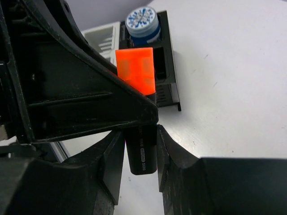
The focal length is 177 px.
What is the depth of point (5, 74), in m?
0.093
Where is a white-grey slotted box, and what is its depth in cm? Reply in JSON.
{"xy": [104, 38], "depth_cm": 43.1}
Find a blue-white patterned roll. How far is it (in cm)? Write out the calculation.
Position in the image: (141, 22)
Opposite edges: (137, 9), (148, 43)
Size in the image = √((148 − 137)² + (43 − 9)²) = 36 px
True size ≈ 7.3 cm
Depth = focal length × true size / size in the image = 177 × 7.3 / 36 = 35.9 cm
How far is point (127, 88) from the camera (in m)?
0.114
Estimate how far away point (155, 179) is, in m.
0.368
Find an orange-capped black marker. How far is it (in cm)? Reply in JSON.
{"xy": [135, 71], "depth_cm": 12.1}
